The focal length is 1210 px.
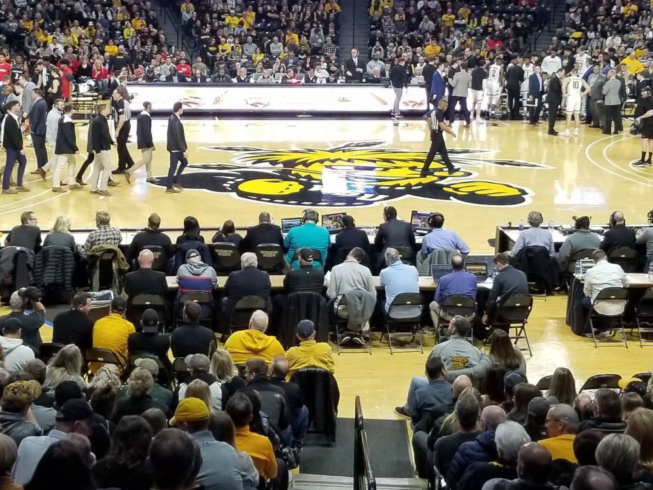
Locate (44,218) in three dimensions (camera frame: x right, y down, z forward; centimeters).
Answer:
(-481, -46, 2063)

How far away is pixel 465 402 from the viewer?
8.66 m

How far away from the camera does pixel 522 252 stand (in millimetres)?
16651

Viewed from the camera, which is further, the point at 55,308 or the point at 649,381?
the point at 55,308

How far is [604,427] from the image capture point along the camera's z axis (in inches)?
298

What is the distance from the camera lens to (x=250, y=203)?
21821mm

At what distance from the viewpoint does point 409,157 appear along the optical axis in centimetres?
2749

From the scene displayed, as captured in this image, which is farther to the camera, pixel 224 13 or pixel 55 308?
pixel 224 13

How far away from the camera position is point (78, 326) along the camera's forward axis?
455 inches

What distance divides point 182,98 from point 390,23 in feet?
34.0

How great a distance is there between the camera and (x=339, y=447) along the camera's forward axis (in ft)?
38.7

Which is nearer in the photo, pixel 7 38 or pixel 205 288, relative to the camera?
pixel 205 288

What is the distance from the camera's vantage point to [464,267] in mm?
14901

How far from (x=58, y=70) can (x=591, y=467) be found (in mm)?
28732

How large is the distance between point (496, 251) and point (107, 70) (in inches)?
820

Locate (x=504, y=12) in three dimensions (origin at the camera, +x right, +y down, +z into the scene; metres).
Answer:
(6.29, -8.19, 42.15)

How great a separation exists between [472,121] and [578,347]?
19.2 metres

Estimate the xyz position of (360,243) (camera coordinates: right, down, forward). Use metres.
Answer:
(0.44, -0.03, 15.61)

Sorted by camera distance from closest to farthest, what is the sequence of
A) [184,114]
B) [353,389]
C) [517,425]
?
1. [517,425]
2. [353,389]
3. [184,114]

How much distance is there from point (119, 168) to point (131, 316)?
11.3m

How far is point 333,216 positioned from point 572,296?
12.6 ft

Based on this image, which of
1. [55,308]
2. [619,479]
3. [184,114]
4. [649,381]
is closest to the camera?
[619,479]

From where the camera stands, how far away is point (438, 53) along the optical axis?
39.6 m
